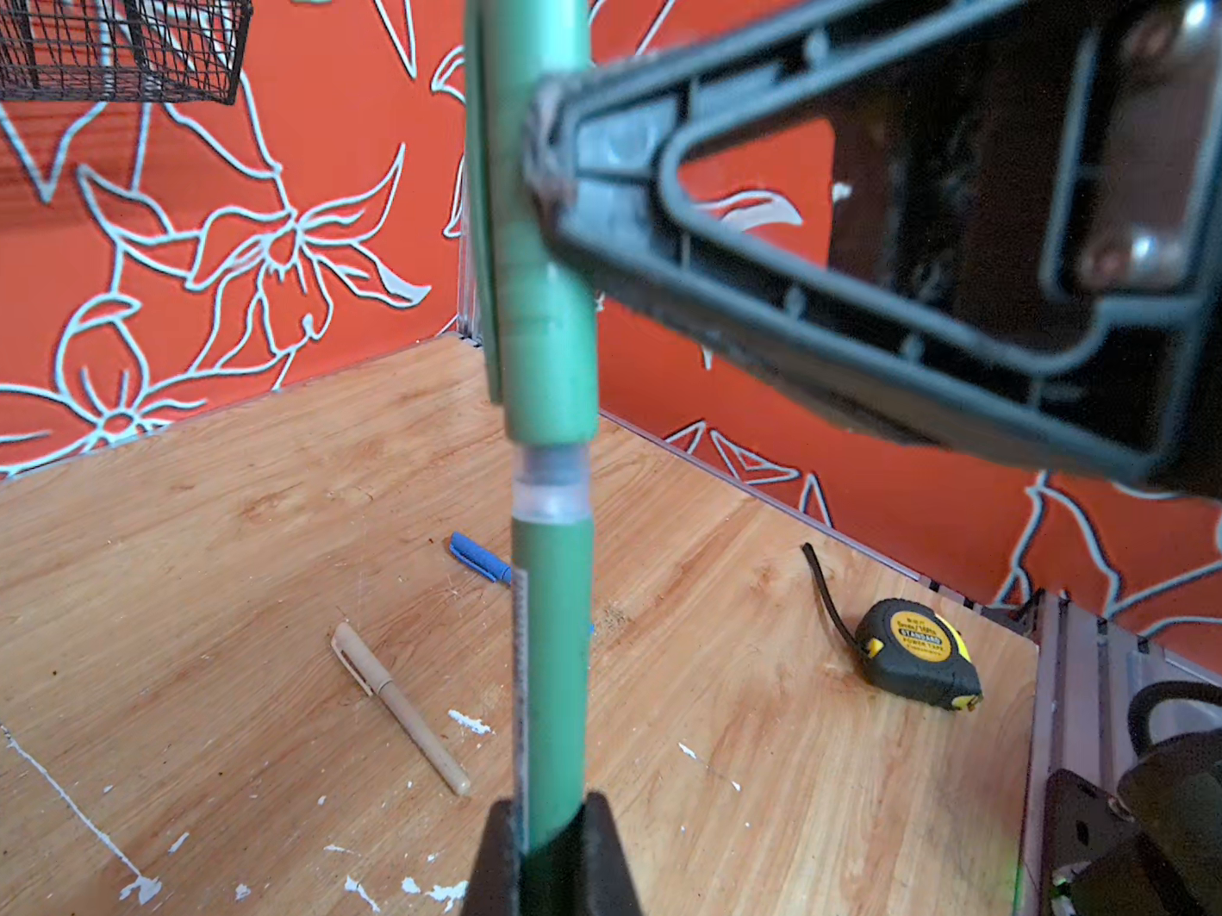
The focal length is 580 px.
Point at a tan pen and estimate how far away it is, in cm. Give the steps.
Position in the image: (349, 648)
Opposite edges: (335, 630), (469, 794)
Size in the image = sqrt((469 - 335)^2 + (794 - 630)^2) = 212 px
Physical size ≈ 13.6 cm
Distance = focal length * physical size / size in the image = 580 * 13.6 / 212 = 37.2 cm
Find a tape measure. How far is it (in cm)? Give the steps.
Position in the image: (907, 644)
Opposite edges: (864, 675), (904, 600)
Size in the image = sqrt((904 - 864)^2 + (675 - 600)^2) = 85 px
Physical size ≈ 6.5 cm
Distance = focal length * physical size / size in the image = 580 * 6.5 / 85 = 44.4 cm
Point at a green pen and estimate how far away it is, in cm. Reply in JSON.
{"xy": [527, 37], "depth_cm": 6.4}
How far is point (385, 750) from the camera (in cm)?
34.5
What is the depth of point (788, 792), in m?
0.357
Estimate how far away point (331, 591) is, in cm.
43.3
